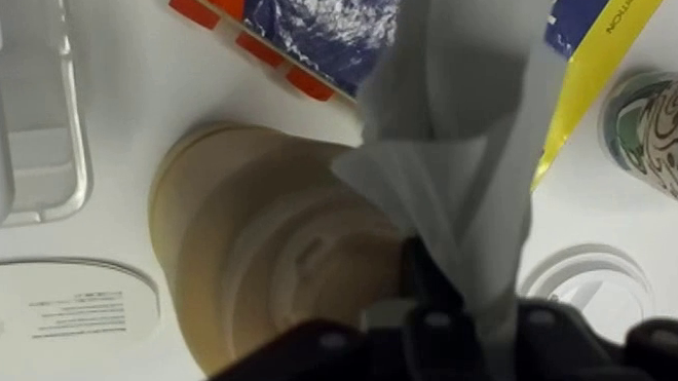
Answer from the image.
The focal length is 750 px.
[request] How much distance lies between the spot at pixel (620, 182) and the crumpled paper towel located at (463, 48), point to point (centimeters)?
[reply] ~34.5 centimeters
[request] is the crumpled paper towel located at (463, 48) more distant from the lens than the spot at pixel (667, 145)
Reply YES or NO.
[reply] NO
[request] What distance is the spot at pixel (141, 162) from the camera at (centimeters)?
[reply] ~41.4 centimeters
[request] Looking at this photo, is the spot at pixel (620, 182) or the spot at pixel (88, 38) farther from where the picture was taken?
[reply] the spot at pixel (620, 182)
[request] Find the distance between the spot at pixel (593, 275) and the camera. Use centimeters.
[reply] ~45.6 centimeters
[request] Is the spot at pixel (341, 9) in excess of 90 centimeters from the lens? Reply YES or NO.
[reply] NO
